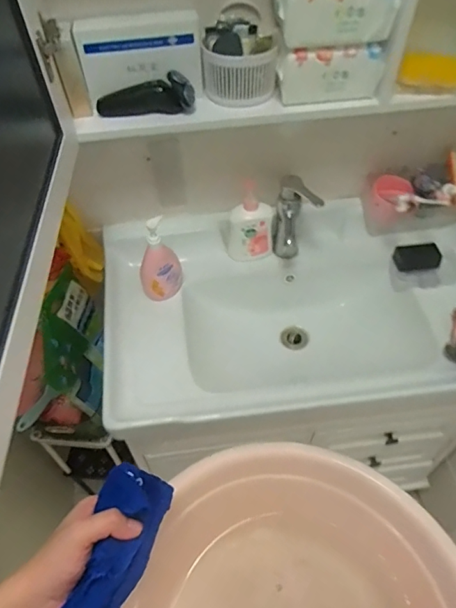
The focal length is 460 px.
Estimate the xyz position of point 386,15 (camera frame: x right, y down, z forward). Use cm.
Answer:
(22.5, -41.1, 67.5)

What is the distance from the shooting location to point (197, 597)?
533 millimetres

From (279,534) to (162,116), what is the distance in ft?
2.15

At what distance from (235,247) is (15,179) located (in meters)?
0.47

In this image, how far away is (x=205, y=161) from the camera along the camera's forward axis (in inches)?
36.27

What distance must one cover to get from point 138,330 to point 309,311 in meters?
0.41

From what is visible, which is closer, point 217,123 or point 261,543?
point 261,543

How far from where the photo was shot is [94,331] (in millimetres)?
1041

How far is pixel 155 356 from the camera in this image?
0.88 meters

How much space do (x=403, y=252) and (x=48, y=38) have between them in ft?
2.51

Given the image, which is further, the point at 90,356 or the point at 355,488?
the point at 90,356

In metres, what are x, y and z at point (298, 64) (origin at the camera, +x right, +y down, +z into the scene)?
(0.106, -0.364, 0.714)

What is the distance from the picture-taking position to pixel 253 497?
582 mm

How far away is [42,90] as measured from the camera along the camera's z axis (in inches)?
24.78

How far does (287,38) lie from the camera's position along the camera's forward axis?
26.77 inches

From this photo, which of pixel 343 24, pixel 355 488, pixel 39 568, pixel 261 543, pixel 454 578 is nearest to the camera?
pixel 39 568

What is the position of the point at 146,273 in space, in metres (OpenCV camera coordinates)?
(-0.165, -0.060, 0.920)

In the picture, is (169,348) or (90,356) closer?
(169,348)

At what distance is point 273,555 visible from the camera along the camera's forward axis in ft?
1.83

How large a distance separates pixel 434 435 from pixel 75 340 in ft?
2.75

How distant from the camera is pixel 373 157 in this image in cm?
99.9

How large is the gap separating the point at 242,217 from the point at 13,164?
1.471 feet

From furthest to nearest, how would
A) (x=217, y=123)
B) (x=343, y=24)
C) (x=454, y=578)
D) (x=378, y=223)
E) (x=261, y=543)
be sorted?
(x=378, y=223) > (x=217, y=123) > (x=343, y=24) > (x=261, y=543) > (x=454, y=578)
